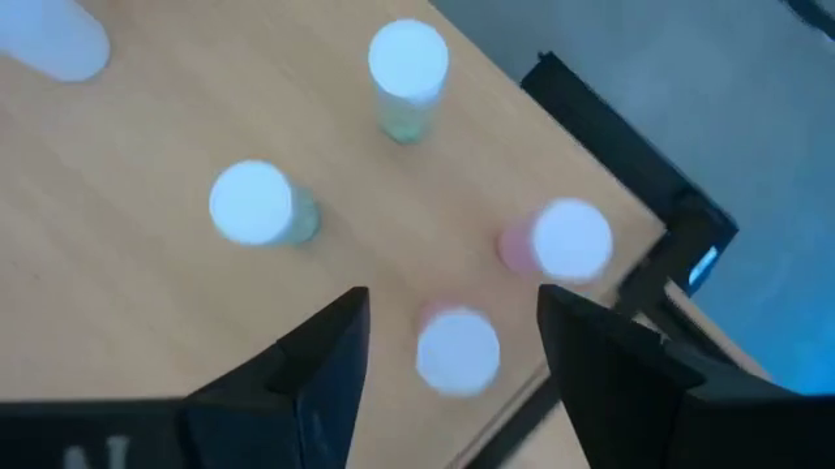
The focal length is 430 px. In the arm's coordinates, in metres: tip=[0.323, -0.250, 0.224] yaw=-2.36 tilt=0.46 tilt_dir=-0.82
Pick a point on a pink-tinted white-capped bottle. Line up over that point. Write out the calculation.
Pink-tinted white-capped bottle: at (459, 351)
Spot straight below the gripper: (437, 290)
Offset right in the picture ~ 0.002 m
Offset up in the picture ~ -0.016 m
Picture right, in the arm's axes = (cos(yaw), sin(yaw)) = (cos(-2.36), sin(-2.36)) = (-0.710, -0.704)
Picture up, in the arm's axes = (-sin(yaw), cos(yaw)) = (0.704, -0.710)
Move = offset right * picture right + offset up * picture up = 0.002 * (-0.710, -0.704) + (-0.016) * (0.704, -0.710) = (-0.013, 0.010) m
Goal = tip + move = (0.323, -0.250) + (-0.013, 0.010) = (0.310, -0.240) m
Length of the move = sqrt((-0.013)**2 + 0.010**2) = 0.016 m
Lined up already (within 0.02 m)? 0.016 < 0.02, so yes
